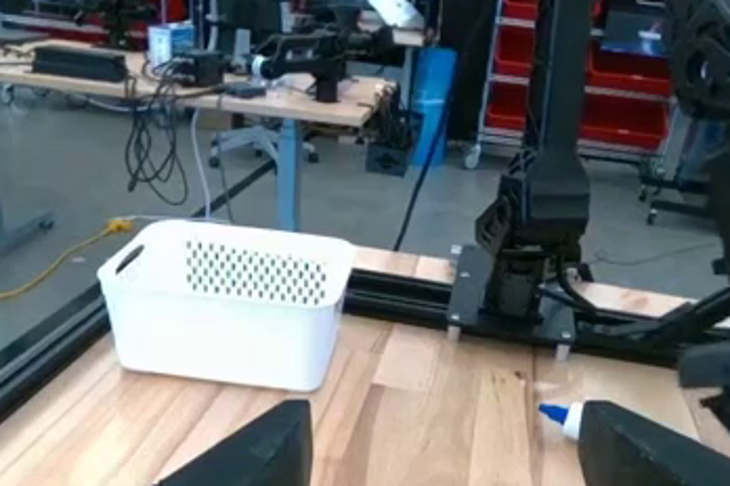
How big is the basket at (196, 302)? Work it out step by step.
Actual span ≈ 18.6 cm
Edge pixels: (101, 288), (339, 317)
Span in the image = sqrt((339 - 101)^2 + (317 - 288)^2) = 240 px
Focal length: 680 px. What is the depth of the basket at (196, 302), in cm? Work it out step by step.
Distance = focal length * actual span / span in the image = 680 * 18.6 / 240 = 52.7 cm
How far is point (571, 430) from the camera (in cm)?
53.2
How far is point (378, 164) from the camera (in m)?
2.139
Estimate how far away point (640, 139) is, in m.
4.014
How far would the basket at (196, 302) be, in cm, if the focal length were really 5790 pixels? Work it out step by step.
Distance = focal length * actual span / span in the image = 5790 * 18.6 / 240 = 448.7 cm
